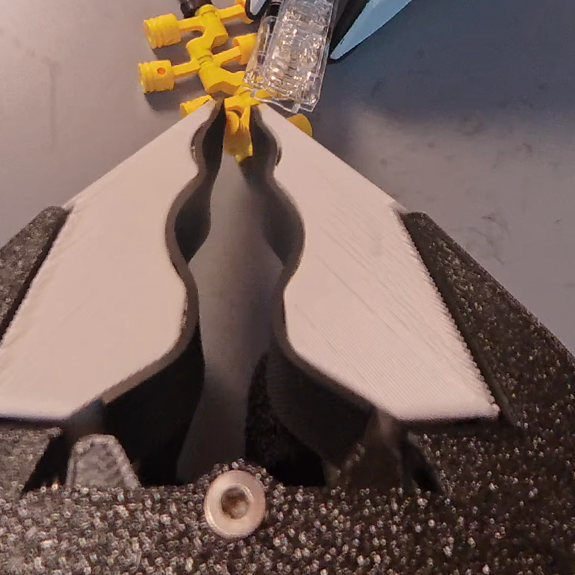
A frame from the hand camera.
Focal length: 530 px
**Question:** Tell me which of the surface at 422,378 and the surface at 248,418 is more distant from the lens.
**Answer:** the surface at 248,418

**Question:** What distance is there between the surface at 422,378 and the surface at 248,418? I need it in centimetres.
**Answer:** roughly 9.5 centimeters

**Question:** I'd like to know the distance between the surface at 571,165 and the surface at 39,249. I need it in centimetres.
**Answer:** roughly 19.5 centimeters

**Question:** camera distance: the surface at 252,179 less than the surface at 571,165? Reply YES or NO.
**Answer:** YES

